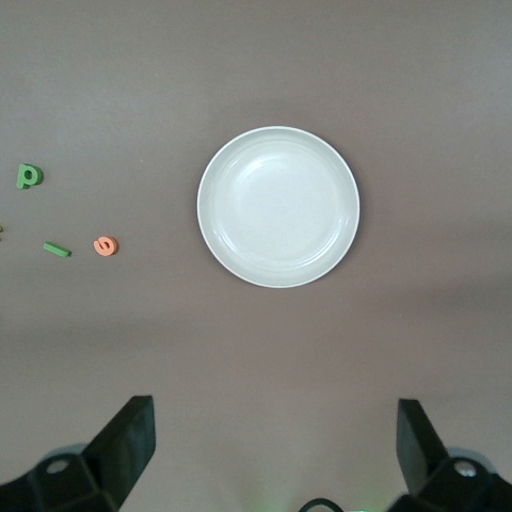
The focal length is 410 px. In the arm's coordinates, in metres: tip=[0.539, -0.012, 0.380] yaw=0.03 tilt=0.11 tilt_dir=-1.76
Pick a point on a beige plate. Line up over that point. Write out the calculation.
Beige plate: pixel (278, 206)
Where the gripper would land: (302, 238)
Gap right in the image ≈ -0.030 m
Gap up in the image ≈ 0.041 m
Image right, in the arm's axes = (cos(yaw), sin(yaw)) = (cos(0.03), sin(0.03)) = (1.000, 0.030)
Image up, in the arm's axes = (-sin(yaw), cos(yaw)) = (-0.030, 1.000)
Move = gap right · image right + gap up · image up = -0.030 · (1.000, 0.030) + 0.041 · (-0.030, 1.000) = (-0.031, 0.040) m
Target = tip + move = (0.539, -0.012) + (-0.031, 0.040) = (0.508, 0.028) m
Distance to move = √((-0.031)² + 0.040²) = 0.051 m
Already lined up (within 0.02 m)? 0.051 ≥ 0.02, so no
